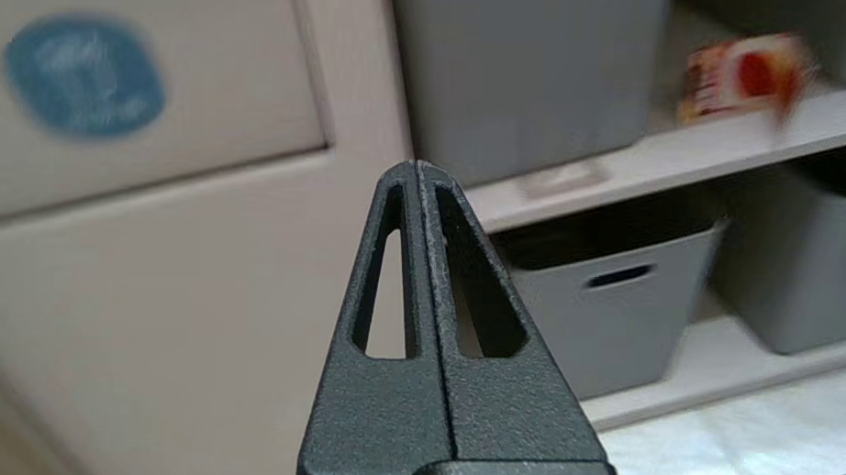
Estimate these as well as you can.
<question>For a narrow frame that holds only half the photo, right or left, which half should go in so the red-orange printed wrapper is excluded? Answer in JSON.</question>
<answer>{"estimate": "left"}</answer>
<question>Would panning the wrist camera slightly left bring the red-orange printed wrapper nearer the image centre? Answer in JSON.</question>
<answer>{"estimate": "no"}</answer>
